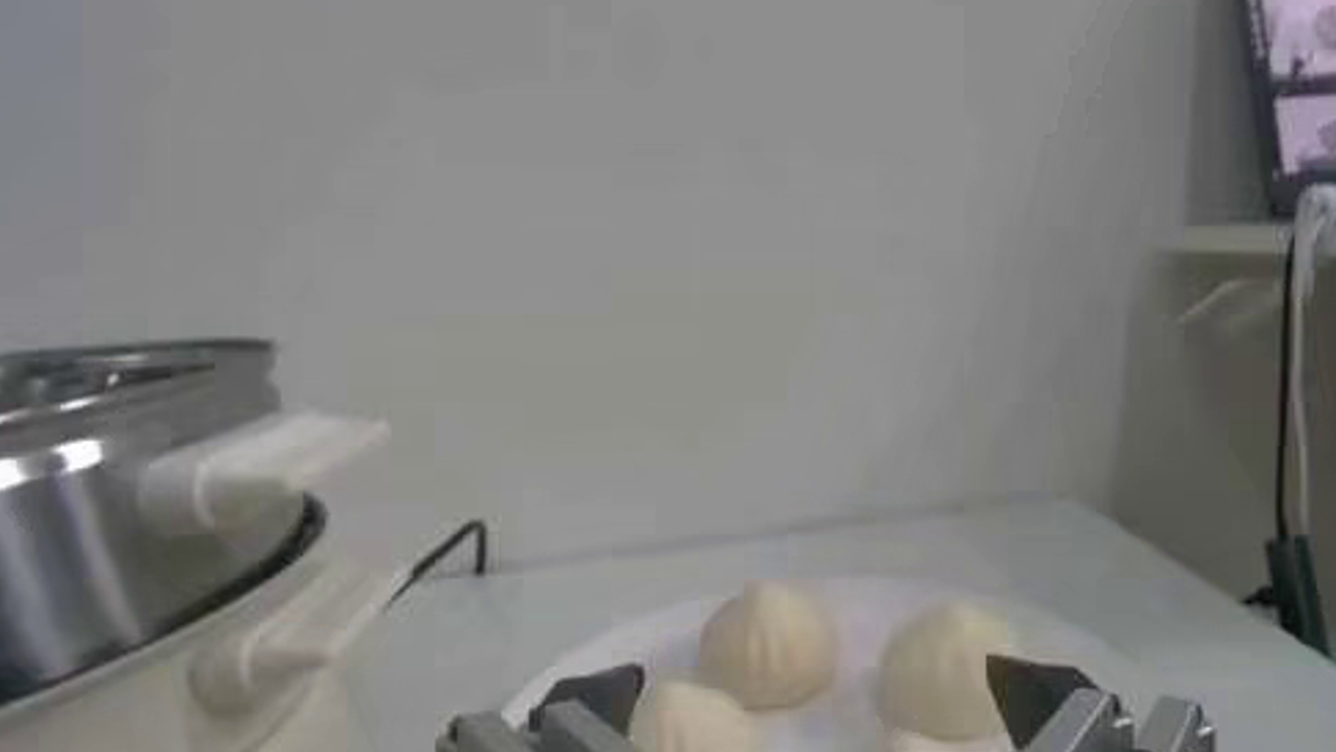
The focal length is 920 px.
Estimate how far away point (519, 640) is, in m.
0.60
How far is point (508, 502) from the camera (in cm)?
71.1
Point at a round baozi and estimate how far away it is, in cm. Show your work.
Location: (767, 659)
Endpoints: (701, 645), (836, 645)
Size in pixels = 836 − 701 = 135 px
True size ≈ 7.6 cm
Depth = focal length × true size / size in pixels = 920 × 7.6 / 135 = 51.8 cm
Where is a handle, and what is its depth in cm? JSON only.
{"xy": [246, 469], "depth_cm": 28.9}
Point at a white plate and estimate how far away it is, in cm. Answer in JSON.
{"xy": [833, 725], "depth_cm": 47.0}
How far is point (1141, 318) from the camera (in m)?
0.79
